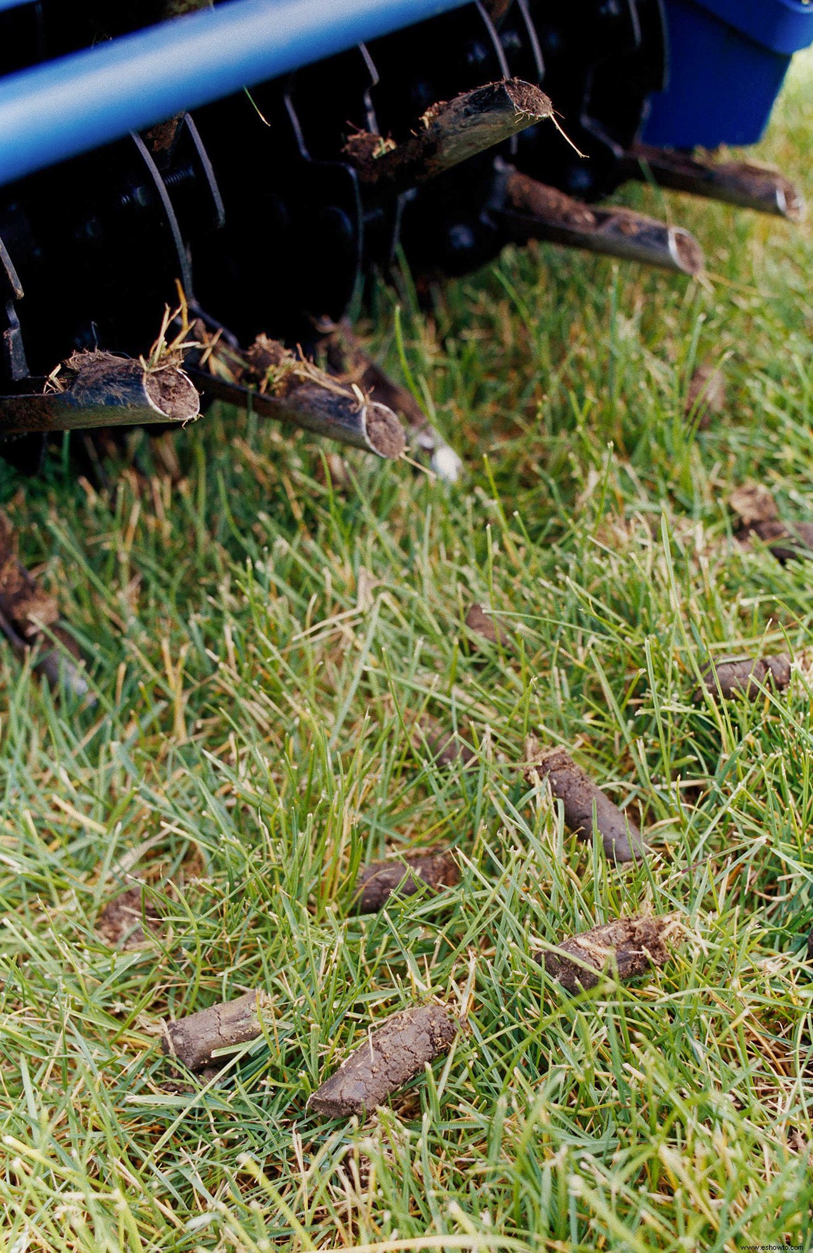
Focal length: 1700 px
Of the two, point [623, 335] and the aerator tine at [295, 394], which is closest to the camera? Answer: The aerator tine at [295, 394]
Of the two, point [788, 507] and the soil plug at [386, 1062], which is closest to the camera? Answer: The soil plug at [386, 1062]
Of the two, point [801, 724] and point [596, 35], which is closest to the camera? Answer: Point [801, 724]
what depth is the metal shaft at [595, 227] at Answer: 72.0 centimeters
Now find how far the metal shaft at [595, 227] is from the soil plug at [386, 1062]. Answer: 37.4 centimeters
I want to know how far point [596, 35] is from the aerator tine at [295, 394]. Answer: 22.5 centimeters
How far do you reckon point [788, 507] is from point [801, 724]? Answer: 14.9 centimeters
